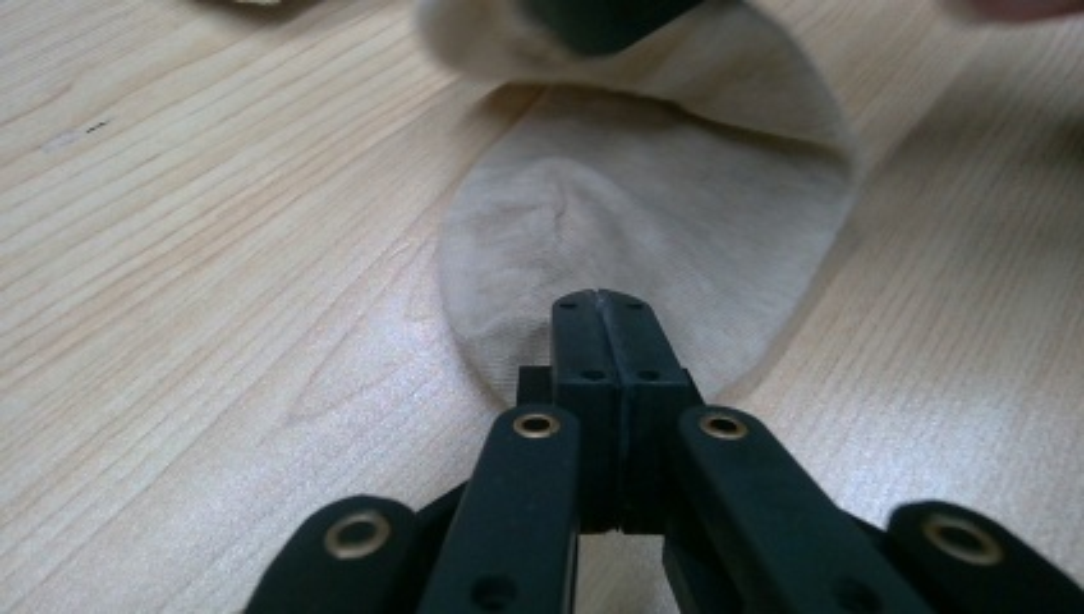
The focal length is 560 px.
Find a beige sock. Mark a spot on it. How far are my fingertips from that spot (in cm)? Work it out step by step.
Where the fingertips would meet: pixel (589, 344), depth ≈ 11.4 cm
Beige sock: pixel (671, 203), depth ≈ 12.5 cm
Forward = object depth - fingertip depth = 12.5 - 11.4 = 1.1 cm
Right of the fingertips ≈ 1.9 cm
Down from the fingertips ≈ -3.1 cm
Total distance = √(forward² + right² + down²) = √(1.1² + 1.9² + (-3.1)²) = 3.8 cm
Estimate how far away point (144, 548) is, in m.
0.10
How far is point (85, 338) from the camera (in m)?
0.12
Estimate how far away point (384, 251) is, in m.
0.13
